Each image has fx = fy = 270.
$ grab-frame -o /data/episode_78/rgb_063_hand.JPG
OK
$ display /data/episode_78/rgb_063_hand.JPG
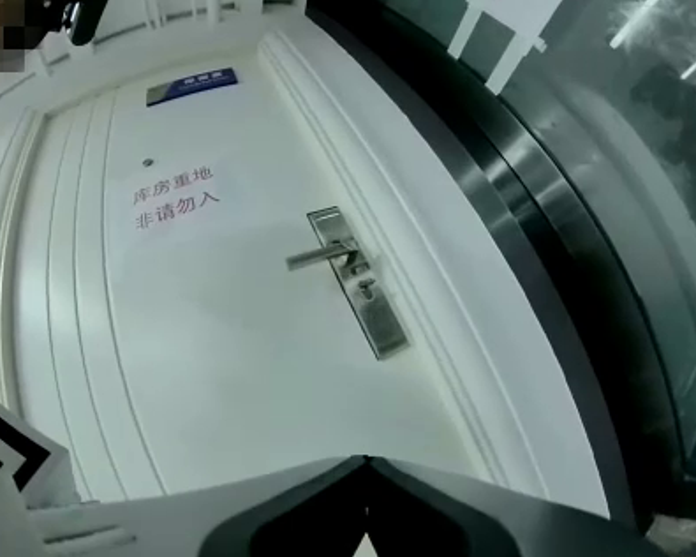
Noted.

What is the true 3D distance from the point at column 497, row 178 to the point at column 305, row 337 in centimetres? 59.3cm.
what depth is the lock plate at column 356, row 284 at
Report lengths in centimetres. 51.0cm.
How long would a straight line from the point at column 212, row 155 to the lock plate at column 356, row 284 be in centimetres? 46.7cm.
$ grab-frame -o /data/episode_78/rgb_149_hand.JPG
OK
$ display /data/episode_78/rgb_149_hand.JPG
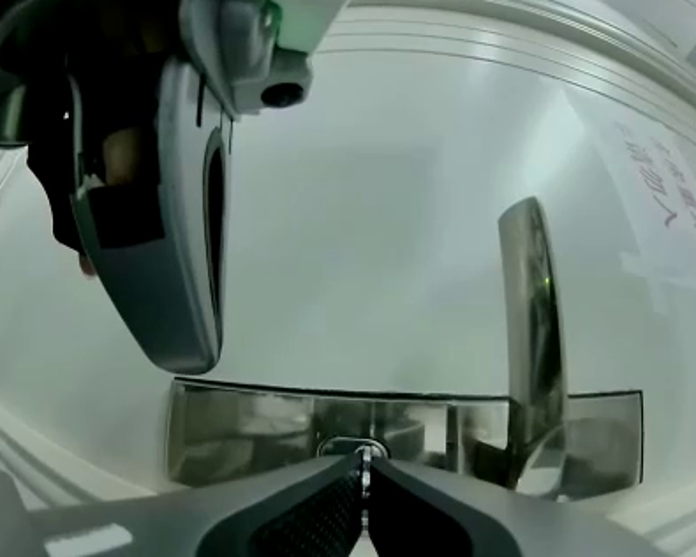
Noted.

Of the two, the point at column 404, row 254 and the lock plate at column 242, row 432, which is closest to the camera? The lock plate at column 242, row 432.
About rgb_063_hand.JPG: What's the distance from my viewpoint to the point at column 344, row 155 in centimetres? 60.6cm.
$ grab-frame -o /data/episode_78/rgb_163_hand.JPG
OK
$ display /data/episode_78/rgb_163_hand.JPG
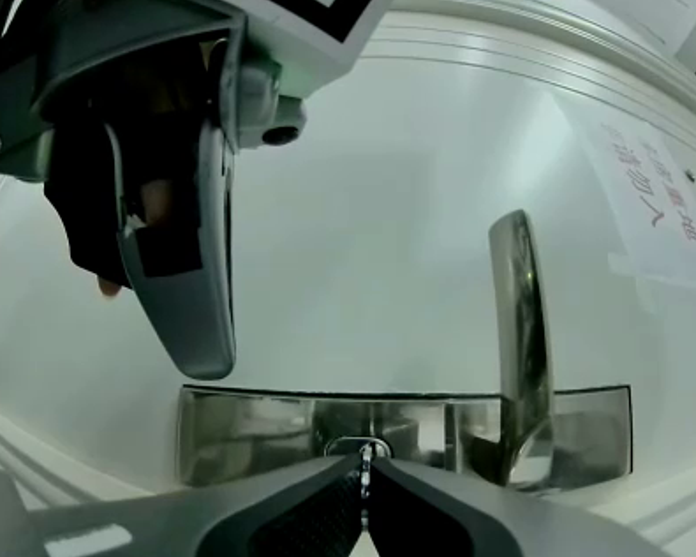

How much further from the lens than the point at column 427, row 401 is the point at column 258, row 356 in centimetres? 2.8cm.
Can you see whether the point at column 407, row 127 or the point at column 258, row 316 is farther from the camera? The point at column 407, row 127.
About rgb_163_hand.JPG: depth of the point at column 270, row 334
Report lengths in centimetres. 18.1cm.
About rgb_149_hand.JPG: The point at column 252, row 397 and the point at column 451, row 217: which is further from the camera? The point at column 451, row 217.
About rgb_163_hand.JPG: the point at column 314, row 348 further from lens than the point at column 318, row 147 No.
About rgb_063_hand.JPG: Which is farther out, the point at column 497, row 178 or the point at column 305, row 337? The point at column 497, row 178.
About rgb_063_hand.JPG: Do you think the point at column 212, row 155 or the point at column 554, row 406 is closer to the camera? The point at column 554, row 406.
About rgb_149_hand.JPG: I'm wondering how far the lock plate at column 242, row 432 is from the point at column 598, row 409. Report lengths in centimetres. 23.4cm.
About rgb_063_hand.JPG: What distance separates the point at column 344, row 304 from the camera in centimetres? 50.0cm.
